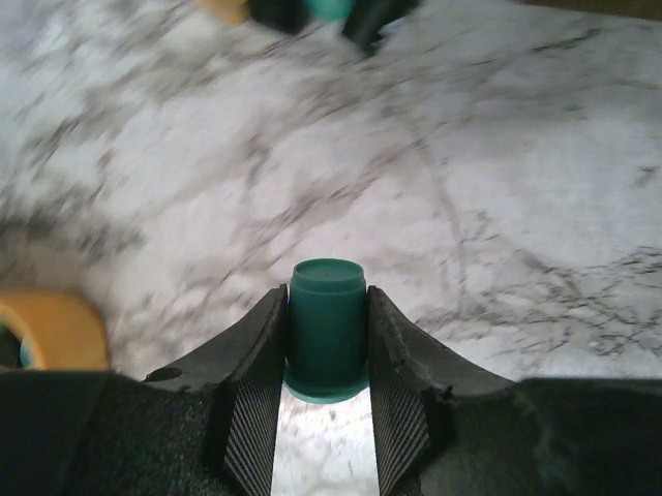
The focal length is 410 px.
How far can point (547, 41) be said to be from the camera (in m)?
0.210

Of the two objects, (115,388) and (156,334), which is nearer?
(115,388)

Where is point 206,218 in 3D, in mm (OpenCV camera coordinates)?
(-89, -22, 285)

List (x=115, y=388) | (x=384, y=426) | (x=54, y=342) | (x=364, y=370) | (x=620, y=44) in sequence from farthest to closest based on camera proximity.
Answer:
1. (x=54, y=342)
2. (x=620, y=44)
3. (x=364, y=370)
4. (x=384, y=426)
5. (x=115, y=388)

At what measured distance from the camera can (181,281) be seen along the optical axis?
0.980ft

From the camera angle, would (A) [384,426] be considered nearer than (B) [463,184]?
Yes

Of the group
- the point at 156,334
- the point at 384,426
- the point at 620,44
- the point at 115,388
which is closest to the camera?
the point at 115,388

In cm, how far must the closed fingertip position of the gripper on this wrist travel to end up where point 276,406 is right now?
4.2

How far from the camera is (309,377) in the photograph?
0.128 m

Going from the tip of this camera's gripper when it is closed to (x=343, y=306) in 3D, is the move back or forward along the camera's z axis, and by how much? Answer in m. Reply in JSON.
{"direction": "back", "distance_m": 0.023}

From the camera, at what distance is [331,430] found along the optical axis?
28.0cm

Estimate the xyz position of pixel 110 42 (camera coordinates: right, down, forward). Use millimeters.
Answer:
(-160, -149, 288)

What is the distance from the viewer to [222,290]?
0.949ft

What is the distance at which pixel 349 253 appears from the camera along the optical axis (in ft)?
0.846

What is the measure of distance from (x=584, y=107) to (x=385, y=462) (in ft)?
0.671

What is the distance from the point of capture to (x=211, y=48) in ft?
0.871

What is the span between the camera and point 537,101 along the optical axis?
0.215 metres

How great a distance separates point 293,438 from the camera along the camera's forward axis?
29.0 cm

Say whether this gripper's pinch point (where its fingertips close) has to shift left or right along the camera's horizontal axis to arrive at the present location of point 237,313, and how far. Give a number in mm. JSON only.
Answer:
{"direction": "left", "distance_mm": 62}

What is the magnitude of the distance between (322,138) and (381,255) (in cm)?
8.1

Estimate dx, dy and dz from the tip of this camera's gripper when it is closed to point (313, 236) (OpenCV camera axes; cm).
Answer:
(-0.7, -2.7, 11.4)

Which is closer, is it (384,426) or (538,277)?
(384,426)

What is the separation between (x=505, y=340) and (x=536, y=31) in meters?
0.170

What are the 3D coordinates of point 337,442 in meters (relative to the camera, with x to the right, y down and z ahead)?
(0.003, 0.133, 0.280)

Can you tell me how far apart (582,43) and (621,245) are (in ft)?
0.349

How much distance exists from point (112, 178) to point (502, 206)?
0.274m

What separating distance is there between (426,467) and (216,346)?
1.97 inches
